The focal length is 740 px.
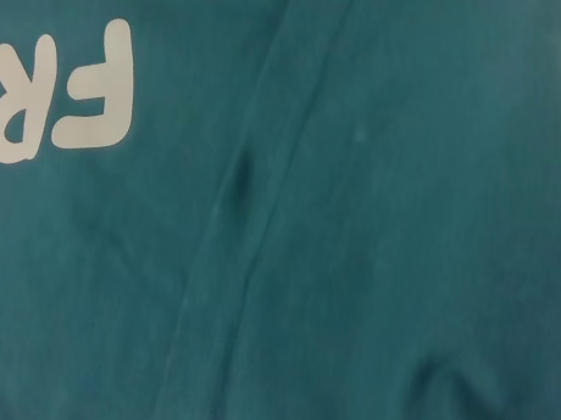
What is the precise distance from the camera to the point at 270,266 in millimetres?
230

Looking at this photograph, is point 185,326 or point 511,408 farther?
point 185,326

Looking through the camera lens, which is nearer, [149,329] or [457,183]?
[457,183]

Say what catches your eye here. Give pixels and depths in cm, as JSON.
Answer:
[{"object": "folded sleeve hem", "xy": [254, 213], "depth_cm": 23.6}]

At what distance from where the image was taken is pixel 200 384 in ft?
0.765

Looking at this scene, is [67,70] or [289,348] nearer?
[289,348]

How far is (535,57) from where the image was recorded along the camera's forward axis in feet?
0.691

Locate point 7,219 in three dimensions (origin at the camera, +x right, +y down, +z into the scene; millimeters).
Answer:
(-104, 4, 280)

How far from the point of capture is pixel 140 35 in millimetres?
271

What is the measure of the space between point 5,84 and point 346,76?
0.479 feet

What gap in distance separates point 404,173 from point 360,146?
17 millimetres

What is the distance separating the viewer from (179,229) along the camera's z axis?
0.248 m

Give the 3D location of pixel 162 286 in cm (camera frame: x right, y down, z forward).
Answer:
(-3.9, 2.6, 24.6)

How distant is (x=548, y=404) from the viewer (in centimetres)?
19.5

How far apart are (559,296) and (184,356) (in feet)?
0.373

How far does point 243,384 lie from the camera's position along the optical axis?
0.743ft

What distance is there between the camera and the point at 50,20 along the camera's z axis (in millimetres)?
291

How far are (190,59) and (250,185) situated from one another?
5.4 centimetres
